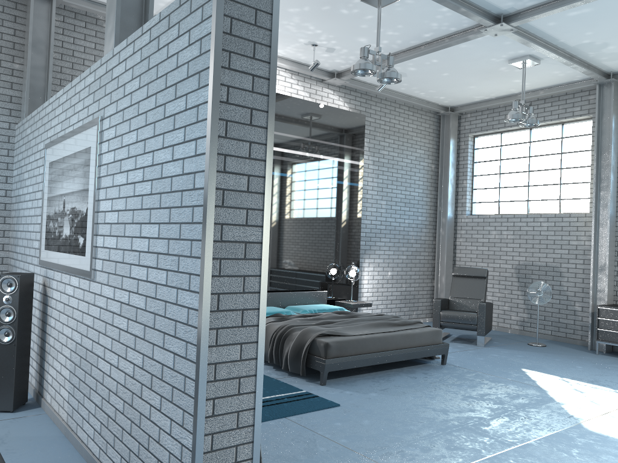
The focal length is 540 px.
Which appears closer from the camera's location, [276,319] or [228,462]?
[228,462]

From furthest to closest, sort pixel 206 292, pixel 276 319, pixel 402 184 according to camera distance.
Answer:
pixel 402 184 > pixel 276 319 > pixel 206 292

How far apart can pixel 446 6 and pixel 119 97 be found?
3835mm

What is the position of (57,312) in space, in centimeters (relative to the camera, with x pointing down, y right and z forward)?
(60, -187, 398)

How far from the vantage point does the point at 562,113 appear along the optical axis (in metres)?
8.50

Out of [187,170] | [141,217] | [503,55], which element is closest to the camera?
[187,170]

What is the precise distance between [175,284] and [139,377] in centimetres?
62

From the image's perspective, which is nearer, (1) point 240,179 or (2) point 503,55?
(1) point 240,179

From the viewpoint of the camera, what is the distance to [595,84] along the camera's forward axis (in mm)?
7833

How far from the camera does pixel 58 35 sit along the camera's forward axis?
5.99m

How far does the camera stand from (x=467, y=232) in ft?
32.1

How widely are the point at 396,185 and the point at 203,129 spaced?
24.4 feet

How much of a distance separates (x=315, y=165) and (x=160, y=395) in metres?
5.96

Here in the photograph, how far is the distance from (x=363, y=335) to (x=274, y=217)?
2584mm

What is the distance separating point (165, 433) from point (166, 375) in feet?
0.84

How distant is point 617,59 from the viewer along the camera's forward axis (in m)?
7.16

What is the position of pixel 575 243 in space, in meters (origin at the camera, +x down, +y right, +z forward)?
(0.19, 4.10, 8.24)

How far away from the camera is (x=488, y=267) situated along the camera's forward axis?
9410 mm

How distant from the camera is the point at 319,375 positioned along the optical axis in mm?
5569

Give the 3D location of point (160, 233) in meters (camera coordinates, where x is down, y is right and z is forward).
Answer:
(0.01, -0.71, 2.54)

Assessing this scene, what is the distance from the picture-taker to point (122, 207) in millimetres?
2964

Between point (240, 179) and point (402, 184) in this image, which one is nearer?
point (240, 179)

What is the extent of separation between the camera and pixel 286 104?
305 inches
